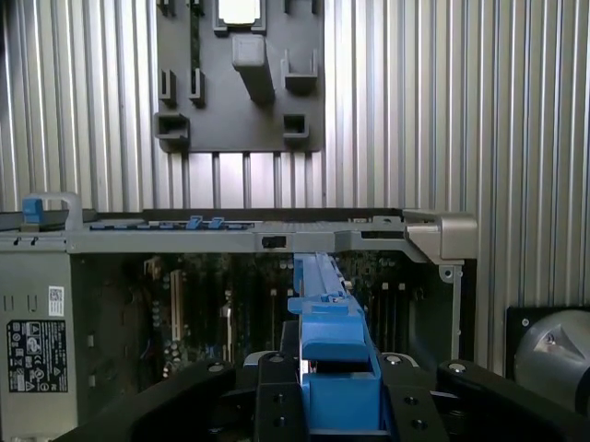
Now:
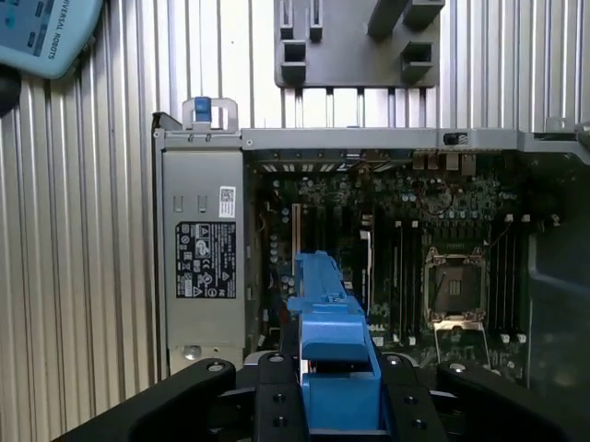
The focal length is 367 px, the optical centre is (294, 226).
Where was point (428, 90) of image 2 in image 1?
[313, 154]
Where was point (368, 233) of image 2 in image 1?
[228, 310]
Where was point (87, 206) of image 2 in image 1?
out of view
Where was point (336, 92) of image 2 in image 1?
[222, 156]
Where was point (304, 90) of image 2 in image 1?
[190, 155]
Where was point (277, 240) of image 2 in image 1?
[159, 305]
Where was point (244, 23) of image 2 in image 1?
[130, 87]
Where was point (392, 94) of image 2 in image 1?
[278, 157]
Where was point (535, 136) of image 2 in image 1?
[362, 234]
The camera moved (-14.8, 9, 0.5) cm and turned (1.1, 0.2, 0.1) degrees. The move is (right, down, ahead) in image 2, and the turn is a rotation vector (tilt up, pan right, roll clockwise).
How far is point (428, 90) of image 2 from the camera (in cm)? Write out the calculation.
Match in image 1: (313, 154)
Lens distortion: small
With the camera's turn undone = (313, 154) rotated by (-1.1, -0.2, -0.1) degrees = (312, 161)
Parallax in x = 312 - 428 = -116 px
Pixels from centre = 312 - 294 = 18 px
Depth = (focal length * move right - pixels from centre * move ahead) / parallax = (367 * (-14.8) - 18 * 0.5) / (-116) = (-5431.6 - 9) / (-116) = -5440.6 / (-116) = 46.9 cm
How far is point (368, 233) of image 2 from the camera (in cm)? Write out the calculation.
Match in image 1: (228, 310)
Lens distortion: small
With the camera's turn undone = (228, 310) rotated by (-1.1, -0.2, -0.1) degrees = (227, 318)
Parallax in x = 227 - 368 = -141 px
Pixels from centre = 227 - 294 = -67 px
Depth = (focal length * move right - pixels from centre * move ahead) / parallax = (367 * (-14.8) - (-67) * 0.5) / (-141) = (-5431.6 - (-33.5)) / (-141) = -5398.1 / (-141) = 38.3 cm
